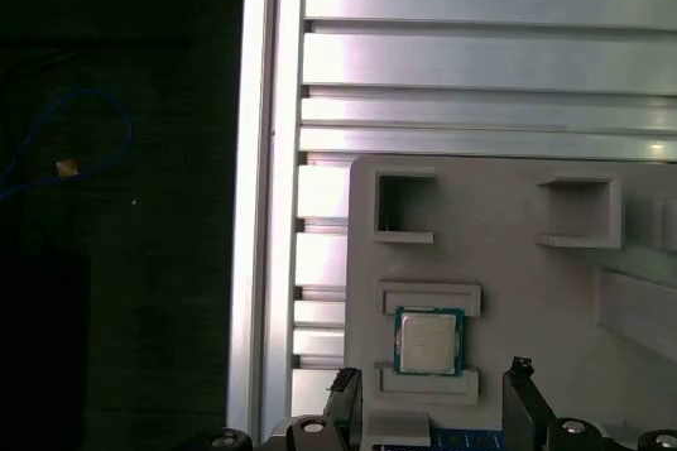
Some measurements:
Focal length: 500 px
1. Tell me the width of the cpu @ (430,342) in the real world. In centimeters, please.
3.7
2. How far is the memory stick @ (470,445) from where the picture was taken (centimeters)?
26.9
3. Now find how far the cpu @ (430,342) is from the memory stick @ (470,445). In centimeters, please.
5.9
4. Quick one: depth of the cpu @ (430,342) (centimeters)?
27.3
